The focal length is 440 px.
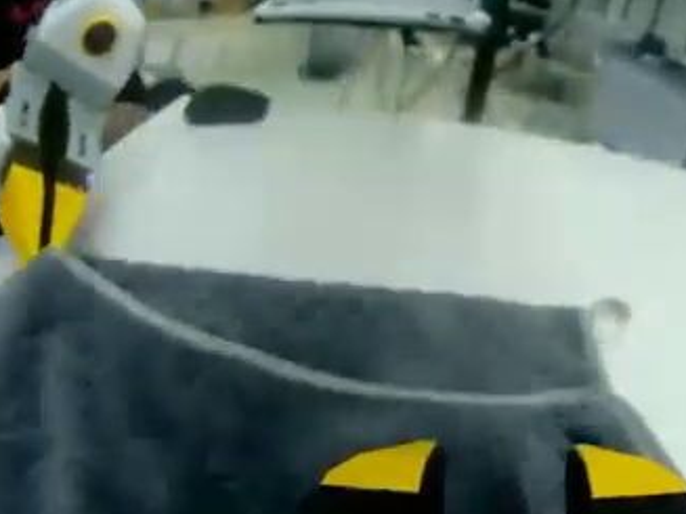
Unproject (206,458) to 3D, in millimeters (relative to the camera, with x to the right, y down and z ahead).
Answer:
(-61, 79, 164)

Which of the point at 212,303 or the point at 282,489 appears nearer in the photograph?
the point at 282,489

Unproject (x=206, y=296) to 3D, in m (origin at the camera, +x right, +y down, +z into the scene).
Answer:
(-0.078, 0.022, 0.242)

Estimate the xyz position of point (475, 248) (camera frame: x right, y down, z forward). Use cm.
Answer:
(8.9, -0.6, 29.2)

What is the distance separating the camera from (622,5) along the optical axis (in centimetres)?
413.3

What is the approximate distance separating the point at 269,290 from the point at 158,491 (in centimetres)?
12.8

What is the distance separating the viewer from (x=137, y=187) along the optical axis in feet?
1.12

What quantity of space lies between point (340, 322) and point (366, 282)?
1.48 inches

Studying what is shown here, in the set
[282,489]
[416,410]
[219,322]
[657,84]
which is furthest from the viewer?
[657,84]

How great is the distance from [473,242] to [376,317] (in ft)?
0.35

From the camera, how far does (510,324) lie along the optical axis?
0.23 m

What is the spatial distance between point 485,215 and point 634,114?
85.41 inches

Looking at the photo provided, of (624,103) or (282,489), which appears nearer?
(282,489)

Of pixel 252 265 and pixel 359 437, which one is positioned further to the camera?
pixel 252 265

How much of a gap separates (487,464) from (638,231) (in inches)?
11.07

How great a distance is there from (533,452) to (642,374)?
0.09 m

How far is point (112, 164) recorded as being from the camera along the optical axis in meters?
0.38

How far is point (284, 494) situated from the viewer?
15.2 centimetres

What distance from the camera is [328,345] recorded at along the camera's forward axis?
0.22 meters

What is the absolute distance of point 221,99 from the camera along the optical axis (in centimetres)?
46.7

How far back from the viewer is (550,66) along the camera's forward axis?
2.78 meters

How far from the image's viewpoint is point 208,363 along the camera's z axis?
0.672ft

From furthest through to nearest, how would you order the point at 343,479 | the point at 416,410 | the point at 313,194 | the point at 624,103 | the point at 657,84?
1. the point at 624,103
2. the point at 657,84
3. the point at 313,194
4. the point at 416,410
5. the point at 343,479
